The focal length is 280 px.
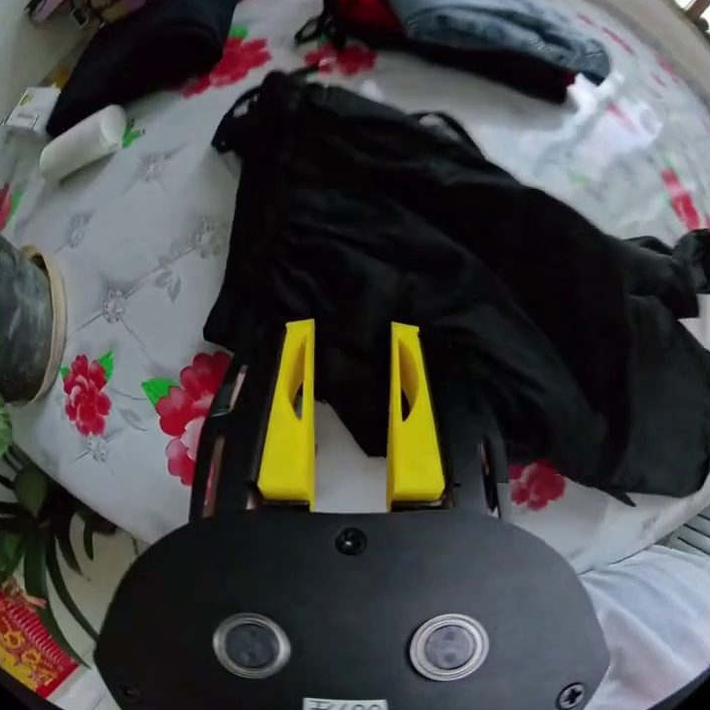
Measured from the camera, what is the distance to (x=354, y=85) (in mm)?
204

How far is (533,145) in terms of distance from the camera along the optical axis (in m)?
0.211

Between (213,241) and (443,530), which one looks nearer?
(443,530)

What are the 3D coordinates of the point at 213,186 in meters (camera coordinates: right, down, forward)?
(-0.128, -0.147, 0.201)

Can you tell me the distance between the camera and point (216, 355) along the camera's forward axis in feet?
0.672

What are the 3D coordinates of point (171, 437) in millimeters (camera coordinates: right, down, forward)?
(-153, 72, 202)

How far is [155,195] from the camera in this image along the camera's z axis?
0.656 feet

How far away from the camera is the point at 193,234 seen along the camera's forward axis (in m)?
0.201

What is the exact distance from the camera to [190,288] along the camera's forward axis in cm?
20.3

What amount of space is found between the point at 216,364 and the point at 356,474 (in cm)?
13.9

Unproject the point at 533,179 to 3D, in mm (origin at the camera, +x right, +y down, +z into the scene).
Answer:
(182, -171, 211)

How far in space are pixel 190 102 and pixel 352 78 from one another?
0.613 feet

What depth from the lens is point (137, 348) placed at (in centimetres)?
20.3

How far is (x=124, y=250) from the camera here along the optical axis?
201mm

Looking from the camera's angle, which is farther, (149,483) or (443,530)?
(149,483)

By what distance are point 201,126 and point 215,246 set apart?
14.9cm

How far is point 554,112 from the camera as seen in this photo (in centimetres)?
21.4

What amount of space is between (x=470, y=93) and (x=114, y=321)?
444 millimetres

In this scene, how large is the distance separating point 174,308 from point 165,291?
18 mm

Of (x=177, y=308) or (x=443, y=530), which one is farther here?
(x=177, y=308)

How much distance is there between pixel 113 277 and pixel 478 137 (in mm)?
386
